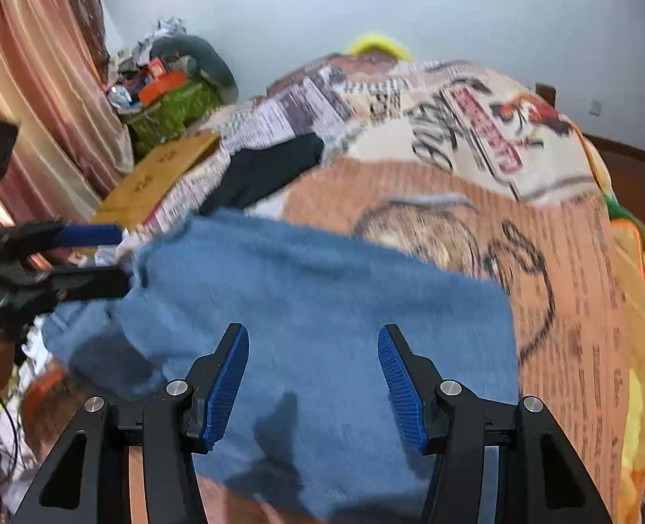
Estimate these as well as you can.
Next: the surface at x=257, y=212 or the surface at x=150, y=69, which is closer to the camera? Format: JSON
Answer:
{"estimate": "surface at x=257, y=212"}
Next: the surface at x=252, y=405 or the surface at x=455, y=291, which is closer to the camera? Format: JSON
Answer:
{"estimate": "surface at x=252, y=405"}
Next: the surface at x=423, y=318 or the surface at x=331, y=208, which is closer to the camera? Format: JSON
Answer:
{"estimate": "surface at x=423, y=318"}
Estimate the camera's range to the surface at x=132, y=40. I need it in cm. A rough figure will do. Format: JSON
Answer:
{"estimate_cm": 127}
